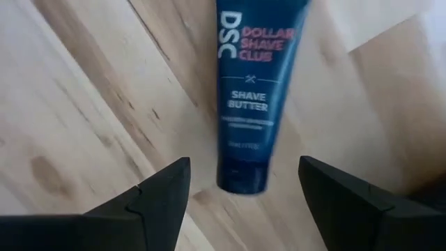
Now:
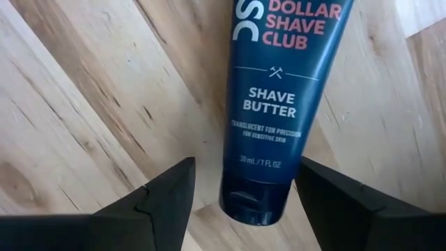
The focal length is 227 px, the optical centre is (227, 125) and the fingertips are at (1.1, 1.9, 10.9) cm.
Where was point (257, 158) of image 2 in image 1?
[242, 143]
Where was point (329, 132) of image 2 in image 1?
[298, 124]
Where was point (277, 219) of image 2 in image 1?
[262, 188]
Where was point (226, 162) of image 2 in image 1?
[220, 147]
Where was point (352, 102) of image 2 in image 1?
[313, 101]
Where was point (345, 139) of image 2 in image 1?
[311, 129]
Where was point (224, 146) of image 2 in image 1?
[217, 135]
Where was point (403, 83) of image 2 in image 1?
[350, 86]
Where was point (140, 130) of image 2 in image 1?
[149, 127]
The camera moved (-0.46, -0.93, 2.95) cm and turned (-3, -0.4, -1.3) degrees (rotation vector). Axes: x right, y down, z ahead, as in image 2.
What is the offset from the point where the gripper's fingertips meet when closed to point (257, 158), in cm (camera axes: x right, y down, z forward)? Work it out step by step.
Same point in image 1: (242, 143)
Lens distortion: small
With the camera's turn undone = (242, 143) rotated by (3, 0.4, 1.3) degrees = (243, 131)
Parallax in y = 131 - 158 = -27 px
Pixels from centre = 131 - 125 = 6 px
Depth = (focal length * move down - pixels from centre * move ahead) / parallax = (227 * (-0.93) - 6 * 2.95) / (-27) = (-211.11 - 17.7) / (-27) = -228.81 / (-27) = 8.5 cm
Right of the camera = (x - centre x) * depth / focal length = (257 - 227) * 8.5 / 227 = 1.1 cm
Down from the camera = (y - centre y) * depth / focal length = (158 - 125) * 8.5 / 227 = 1.2 cm
Offset = (right, down, depth) - fingertips = (1.1, 1.2, 8.5) - (1.1, 1.9, 10.9) = (0.0, -0.7, -2.4) cm
If I closed now, would that point be between the fingertips? maybe
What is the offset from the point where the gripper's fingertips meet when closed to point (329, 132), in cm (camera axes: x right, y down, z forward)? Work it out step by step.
Same point in image 1: (298, 124)
Lens distortion: small
With the camera's turn undone = (298, 124) rotated by (3, 0.4, 1.3) degrees = (300, 114)
Parallax in x = 300 - 329 = -29 px
Pixels from centre = 300 - 227 = 73 px
Depth = (focal length * move right - pixels from centre * move ahead) / parallax = (227 * (-0.46) - 73 * 2.95) / (-29) = (-104.42 - 215.35) / (-29) = -319.77 / (-29) = 11.0 cm
Right of the camera = (x - centre x) * depth / focal length = (329 - 227) * 11.0 / 227 = 4.9 cm
Down from the camera = (y - centre y) * depth / focal length = (132 - 125) * 11.0 / 227 = 0.3 cm
Offset = (right, down, depth) - fingertips = (4.9, 0.3, 11.0) - (1.1, 1.9, 10.9) = (3.8, -1.6, 0.1) cm
If I closed now, would that point be between the fingertips? maybe
